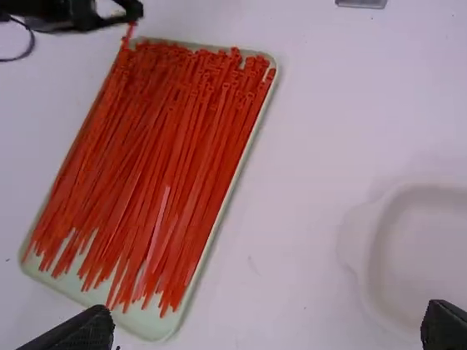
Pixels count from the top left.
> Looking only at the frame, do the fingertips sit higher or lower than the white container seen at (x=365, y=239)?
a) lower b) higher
a) lower
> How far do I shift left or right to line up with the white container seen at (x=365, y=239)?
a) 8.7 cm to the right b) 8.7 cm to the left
a) 8.7 cm to the right
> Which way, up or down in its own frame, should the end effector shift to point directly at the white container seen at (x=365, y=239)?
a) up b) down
b) down
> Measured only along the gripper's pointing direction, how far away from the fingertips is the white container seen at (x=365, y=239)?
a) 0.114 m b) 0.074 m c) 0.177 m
c) 0.177 m
